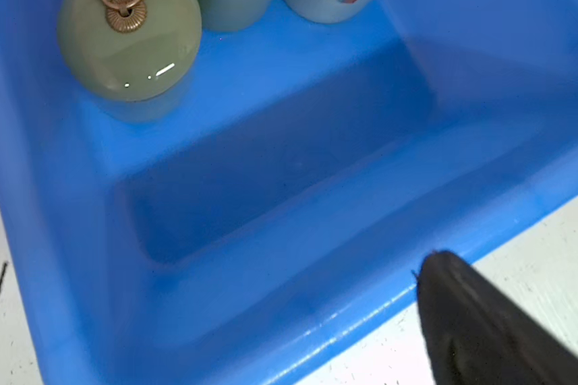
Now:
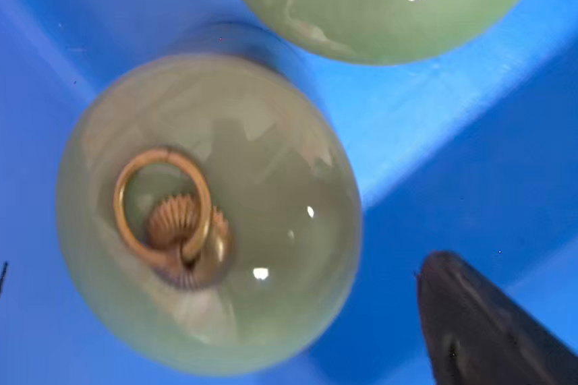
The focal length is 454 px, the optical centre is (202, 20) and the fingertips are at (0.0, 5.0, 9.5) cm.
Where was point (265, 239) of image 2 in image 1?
[159, 25]
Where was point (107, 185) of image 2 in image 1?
out of view
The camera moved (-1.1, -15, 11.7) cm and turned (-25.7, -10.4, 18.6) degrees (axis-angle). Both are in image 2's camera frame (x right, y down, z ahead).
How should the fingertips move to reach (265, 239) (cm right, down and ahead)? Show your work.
In image 1: (159, 25)
Lens distortion: small
Corrected for the turn = (159, 25) rotated by (25.7, 10.4, -18.6) degrees = (210, -188)
Parallax in y = -188 - 239 = -427 px
Pixels from centre = -188 - 20 = -208 px
Depth = (focal length * move down - pixels from centre * move ahead) / parallax = (454 * (-15) - (-208) * 11.7) / (-427) = (-6810 - (-2433.6)) / (-427) = -4376.4 / (-427) = 10.2 cm
Right of the camera ~ 1.4 cm
Down from the camera ~ 4.7 cm
From the fingertips = (right, down, depth) - fingertips = (1.4, 4.7, 10.2) - (0.0, 5.0, 9.5) = (1.4, -0.3, 0.7) cm
Between the fingers? maybe
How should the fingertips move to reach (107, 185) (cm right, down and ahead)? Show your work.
In image 1: out of view, so can't triangulate
Estimated depth ~ 10.9 cm
Right of the camera ~ -2.3 cm
Down from the camera ~ 3.7 cm
From the fingertips = (right, down, depth) - fingertips = (-2.3, 3.7, 10.9) - (0.0, 5.0, 9.5) = (-2.3, -1.3, 1.4) cm
Between the fingers? no
